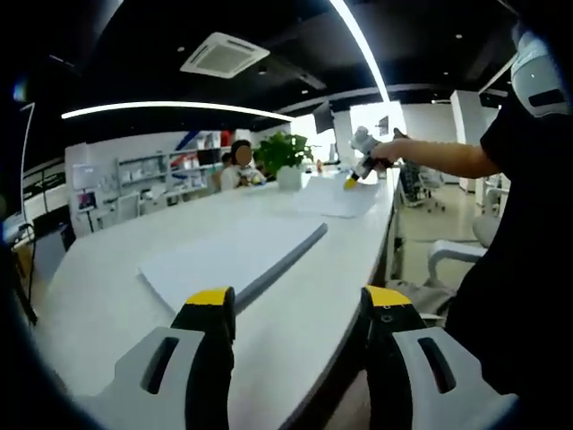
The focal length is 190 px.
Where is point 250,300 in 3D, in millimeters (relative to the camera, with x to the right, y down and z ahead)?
(-49, 98, 185)

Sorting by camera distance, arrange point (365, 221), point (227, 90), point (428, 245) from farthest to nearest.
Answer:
point (227, 90), point (428, 245), point (365, 221)

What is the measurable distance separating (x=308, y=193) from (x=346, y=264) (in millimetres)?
370

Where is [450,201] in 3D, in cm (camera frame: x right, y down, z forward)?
(337.0, -18.9, 310.5)

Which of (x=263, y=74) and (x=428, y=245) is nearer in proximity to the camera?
(x=428, y=245)

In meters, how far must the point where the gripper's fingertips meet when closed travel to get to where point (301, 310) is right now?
0.062

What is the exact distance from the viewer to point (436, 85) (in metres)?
3.148

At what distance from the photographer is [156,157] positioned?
407.1cm

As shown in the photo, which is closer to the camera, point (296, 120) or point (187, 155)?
point (187, 155)

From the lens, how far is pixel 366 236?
1.036ft

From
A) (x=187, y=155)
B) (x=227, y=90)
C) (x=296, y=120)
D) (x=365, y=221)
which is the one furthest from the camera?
(x=296, y=120)

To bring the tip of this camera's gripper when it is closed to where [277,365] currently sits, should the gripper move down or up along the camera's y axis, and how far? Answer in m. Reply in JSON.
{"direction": "down", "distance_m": 0.063}

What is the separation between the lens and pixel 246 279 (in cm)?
19.7

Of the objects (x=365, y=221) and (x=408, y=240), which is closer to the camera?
(x=365, y=221)

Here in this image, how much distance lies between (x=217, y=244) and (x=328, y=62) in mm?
4076

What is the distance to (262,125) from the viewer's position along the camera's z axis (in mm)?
6093

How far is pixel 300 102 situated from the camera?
17.141 ft

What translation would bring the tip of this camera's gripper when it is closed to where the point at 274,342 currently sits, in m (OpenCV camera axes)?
(-0.015, 0.058, 0.003)

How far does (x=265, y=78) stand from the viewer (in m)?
3.368

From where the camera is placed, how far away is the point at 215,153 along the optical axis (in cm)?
386.2

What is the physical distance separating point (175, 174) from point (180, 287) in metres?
5.503

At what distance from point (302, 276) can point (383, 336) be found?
0.171 m

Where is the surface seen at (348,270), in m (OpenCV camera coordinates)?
(0.066, 0.076, 0.222)

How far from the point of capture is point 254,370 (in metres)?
0.099

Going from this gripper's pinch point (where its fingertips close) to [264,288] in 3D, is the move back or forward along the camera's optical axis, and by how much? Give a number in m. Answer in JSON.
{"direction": "forward", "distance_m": 0.083}

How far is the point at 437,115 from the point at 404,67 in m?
2.173

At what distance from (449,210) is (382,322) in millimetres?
3742
